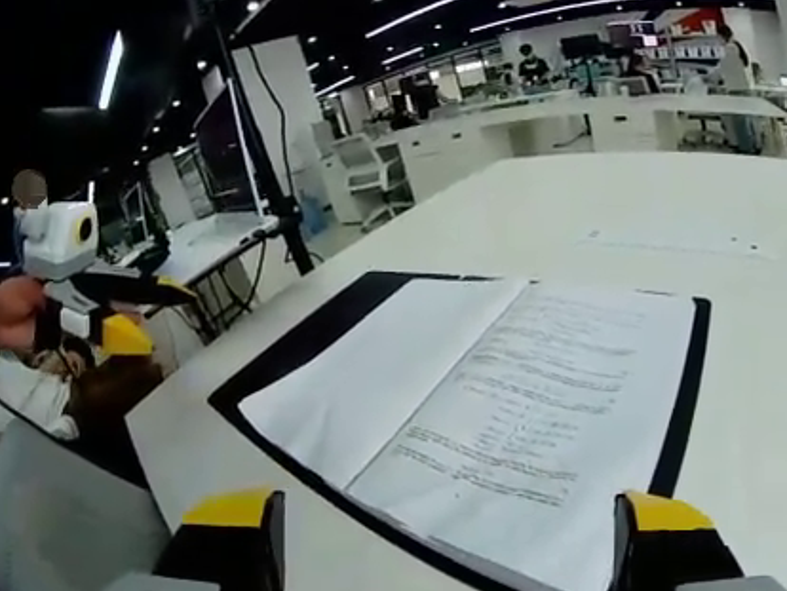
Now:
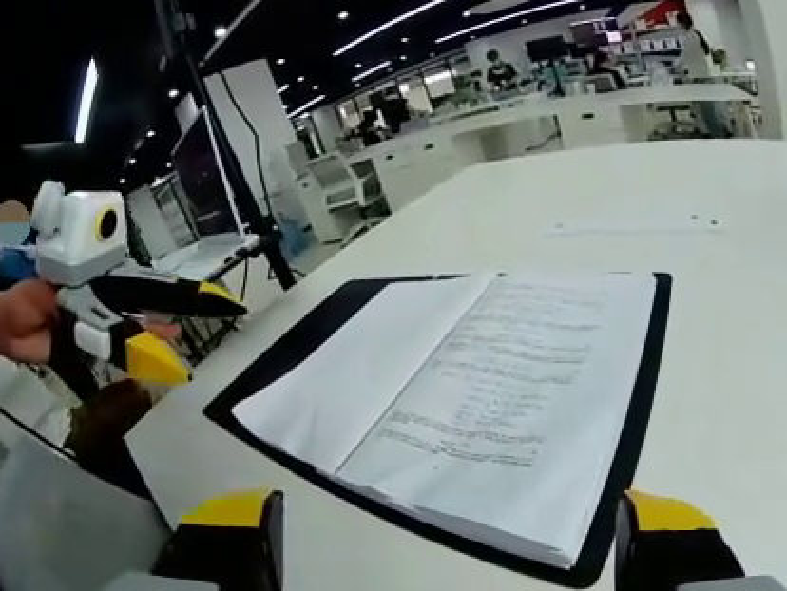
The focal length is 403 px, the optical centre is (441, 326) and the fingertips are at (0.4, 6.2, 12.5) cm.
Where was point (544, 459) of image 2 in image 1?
[574, 500]
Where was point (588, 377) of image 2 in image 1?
[622, 407]
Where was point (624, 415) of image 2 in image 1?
[658, 452]
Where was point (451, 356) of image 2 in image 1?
[477, 370]
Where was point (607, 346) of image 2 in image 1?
[643, 375]
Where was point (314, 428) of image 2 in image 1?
[325, 434]
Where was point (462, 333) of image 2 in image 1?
[490, 345]
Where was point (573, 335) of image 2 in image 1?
[608, 359]
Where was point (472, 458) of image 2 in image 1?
[496, 490]
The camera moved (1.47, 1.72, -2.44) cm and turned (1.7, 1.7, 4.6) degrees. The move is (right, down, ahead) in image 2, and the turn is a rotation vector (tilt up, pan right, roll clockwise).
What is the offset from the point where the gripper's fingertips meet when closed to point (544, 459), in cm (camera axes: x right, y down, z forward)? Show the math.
Match in image 1: (574, 500)
Lens distortion: too large to triangulate
Depth ≈ 23.2 cm
Right of the camera ≈ 6.3 cm
Down from the camera ≈ 8.2 cm
Offset = (right, down, depth) − fingertips = (6.3, 8.2, 23.2) − (0.4, 6.2, 12.5) = (5.9, 2.0, 10.7) cm
Would closing now pinch that exact spot? no
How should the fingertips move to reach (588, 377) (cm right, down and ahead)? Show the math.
Match in image 1: (622, 407)
Lens distortion: too large to triangulate
Depth ≈ 28.3 cm
Right of the camera ≈ 10.9 cm
Down from the camera ≈ 3.8 cm
Offset = (right, down, depth) − fingertips = (10.9, 3.8, 28.3) − (0.4, 6.2, 12.5) = (10.5, -2.4, 15.8) cm
Would closing now pinch that exact spot? no
